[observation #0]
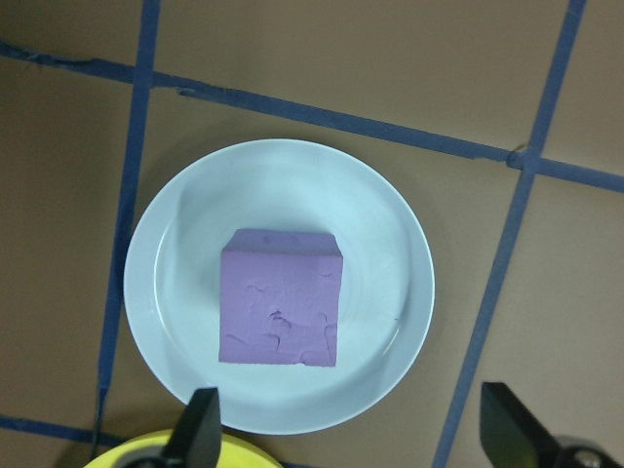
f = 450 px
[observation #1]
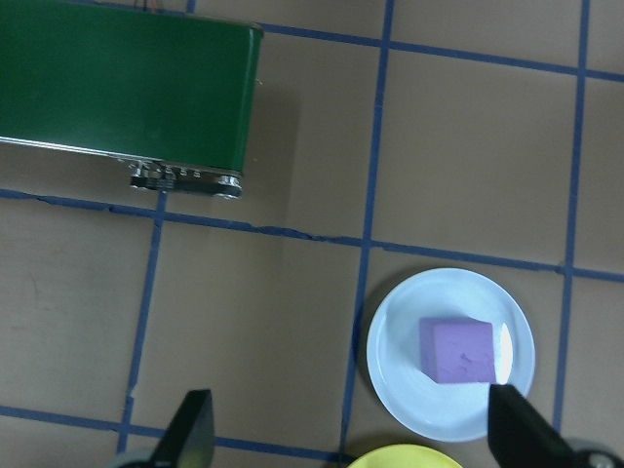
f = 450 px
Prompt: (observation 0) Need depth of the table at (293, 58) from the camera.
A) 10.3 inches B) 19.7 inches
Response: A)

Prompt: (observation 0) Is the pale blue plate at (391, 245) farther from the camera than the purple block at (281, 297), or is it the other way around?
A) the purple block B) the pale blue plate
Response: B)

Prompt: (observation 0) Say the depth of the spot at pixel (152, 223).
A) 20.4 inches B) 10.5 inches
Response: B)

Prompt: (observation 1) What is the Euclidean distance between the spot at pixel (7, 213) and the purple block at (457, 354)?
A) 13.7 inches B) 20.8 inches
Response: B)

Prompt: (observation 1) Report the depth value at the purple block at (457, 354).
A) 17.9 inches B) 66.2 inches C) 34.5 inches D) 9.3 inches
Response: A)

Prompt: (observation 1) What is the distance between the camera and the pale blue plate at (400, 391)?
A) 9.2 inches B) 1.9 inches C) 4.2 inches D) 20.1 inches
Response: D)

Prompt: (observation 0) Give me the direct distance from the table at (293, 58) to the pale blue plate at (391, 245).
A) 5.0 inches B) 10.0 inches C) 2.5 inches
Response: A)

